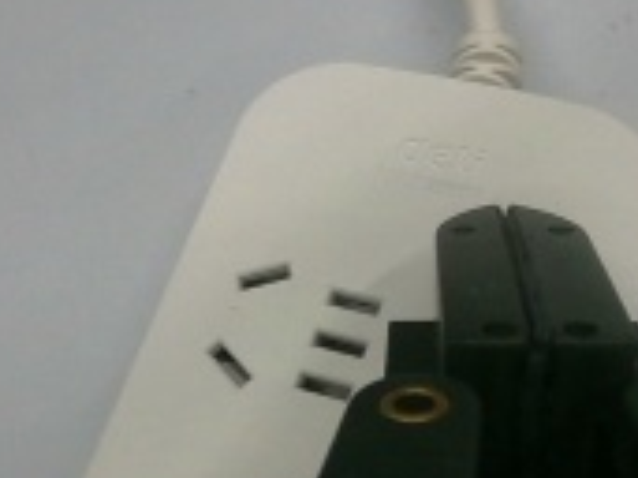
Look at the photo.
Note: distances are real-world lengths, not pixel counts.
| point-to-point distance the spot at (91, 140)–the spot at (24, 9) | 4.5cm |
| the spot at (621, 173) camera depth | 11.8cm |
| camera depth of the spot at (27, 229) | 17.9cm |
